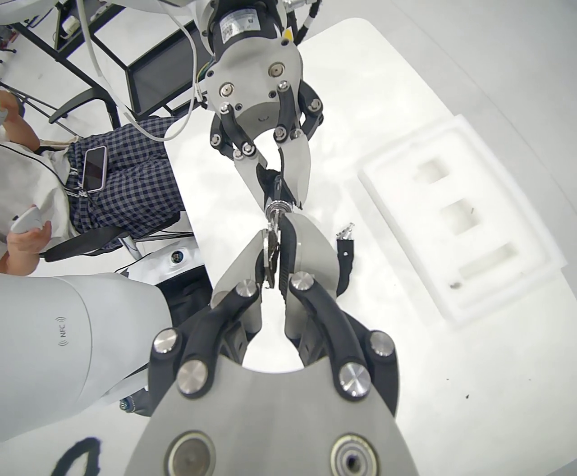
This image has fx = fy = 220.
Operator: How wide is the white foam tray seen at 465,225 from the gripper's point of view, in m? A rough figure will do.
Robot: approx. 0.22 metres
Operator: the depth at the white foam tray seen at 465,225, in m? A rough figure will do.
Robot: approx. 0.35 metres
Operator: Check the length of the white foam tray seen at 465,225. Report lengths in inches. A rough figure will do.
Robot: approx. 12 inches
